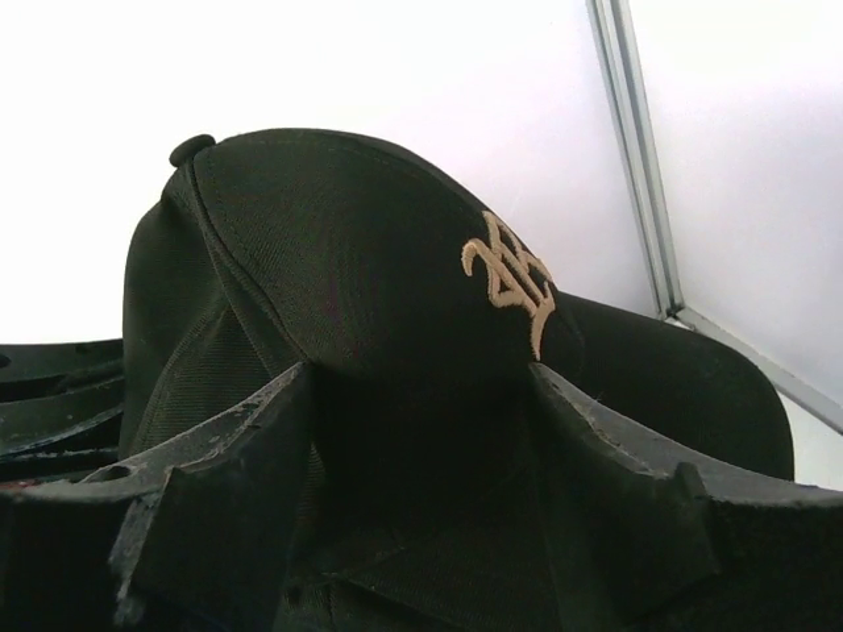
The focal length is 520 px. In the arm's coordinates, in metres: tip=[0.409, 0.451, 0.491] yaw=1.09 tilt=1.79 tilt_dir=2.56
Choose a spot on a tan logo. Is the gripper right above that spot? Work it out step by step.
Tan logo: at (519, 290)
Going straight down, the gripper lands at: (419, 373)
Gap right in the picture ≈ 0.035 m
Gap up in the picture ≈ 0.014 m
Picture right, in the arm's axes = (cos(yaw), sin(yaw)) = (cos(1.09), sin(1.09)) = (0.462, 0.887)
Picture up, in the arm's axes = (-sin(yaw), cos(yaw)) = (-0.887, 0.462)
Move = gap right × picture right + gap up × picture up = 0.035 × (0.462, 0.887) + 0.014 × (-0.887, 0.462) = (0.004, 0.038) m
Goal = tip + move = (0.409, 0.451) + (0.004, 0.038) = (0.413, 0.489) m
Distance to move = √(0.004² + 0.038²) = 0.038 m
Lined up (within 0.02 m)? 0.038 ≥ 0.02, so no
